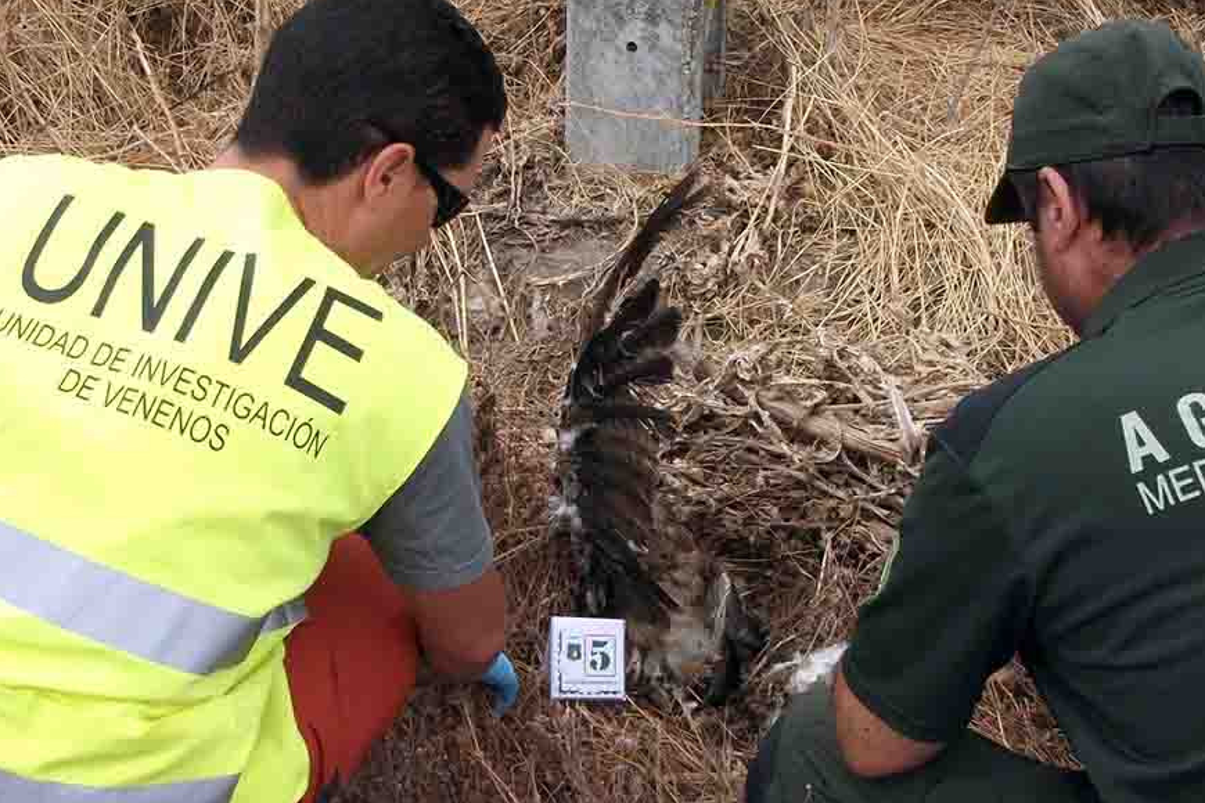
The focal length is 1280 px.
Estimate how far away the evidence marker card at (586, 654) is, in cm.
246.7
